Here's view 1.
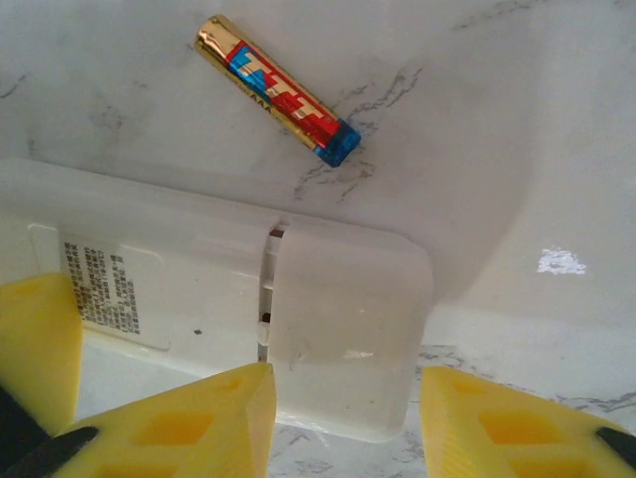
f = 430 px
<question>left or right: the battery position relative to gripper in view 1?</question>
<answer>left</answer>
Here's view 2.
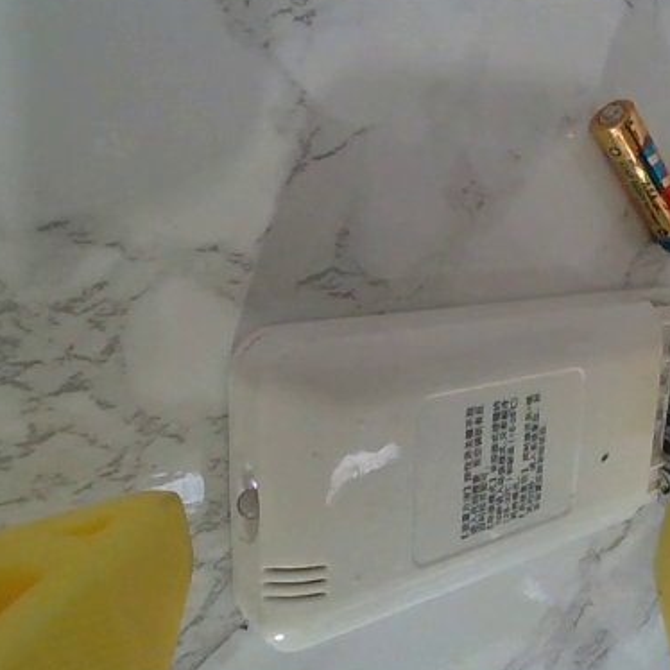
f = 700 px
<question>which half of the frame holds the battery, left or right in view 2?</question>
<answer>right</answer>
